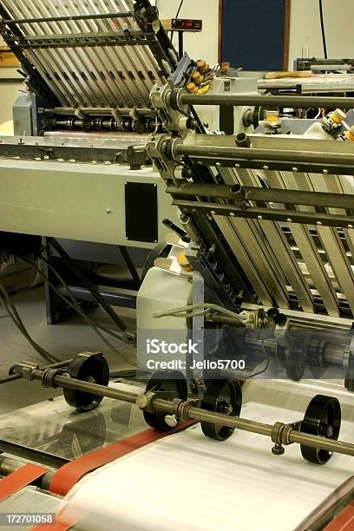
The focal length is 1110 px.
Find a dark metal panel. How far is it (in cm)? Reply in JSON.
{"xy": [141, 212], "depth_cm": 241.4}
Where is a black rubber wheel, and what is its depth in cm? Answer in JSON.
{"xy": [321, 426], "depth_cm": 173.8}
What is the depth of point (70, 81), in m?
3.00
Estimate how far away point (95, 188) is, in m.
2.46
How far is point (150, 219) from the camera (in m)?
2.40
